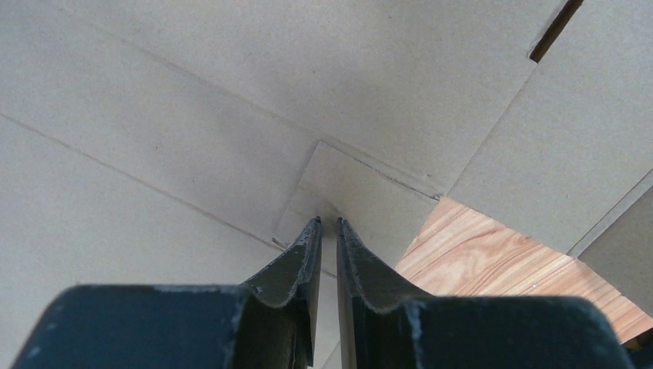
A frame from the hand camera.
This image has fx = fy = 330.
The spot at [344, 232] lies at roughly 0.123 m from the camera.
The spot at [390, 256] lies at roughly 0.153 m from the camera.
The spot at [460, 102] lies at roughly 0.128 m from the camera.
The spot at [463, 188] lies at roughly 0.139 m from the camera.
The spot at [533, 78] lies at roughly 0.122 m from the camera.
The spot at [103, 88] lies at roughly 0.145 m from the camera.
